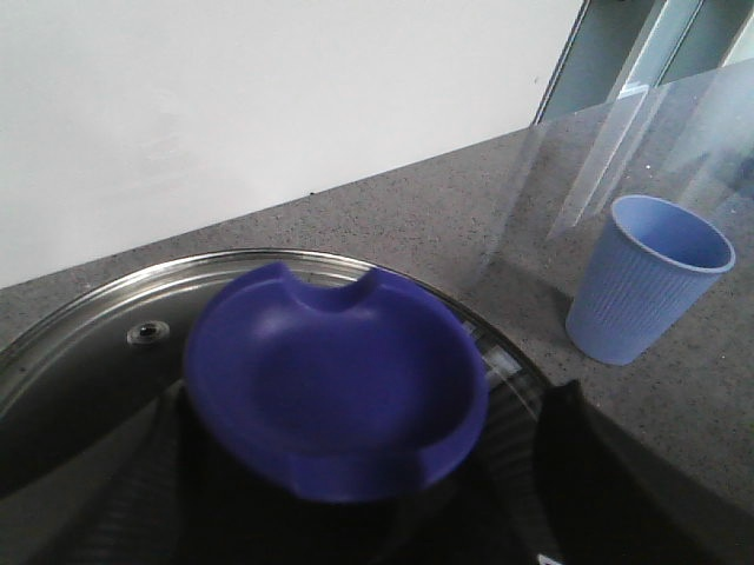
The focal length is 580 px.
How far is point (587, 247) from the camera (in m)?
0.53
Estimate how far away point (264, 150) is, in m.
0.41
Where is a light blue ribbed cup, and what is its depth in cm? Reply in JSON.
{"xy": [657, 256], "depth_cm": 34.9}
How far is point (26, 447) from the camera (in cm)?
14.0
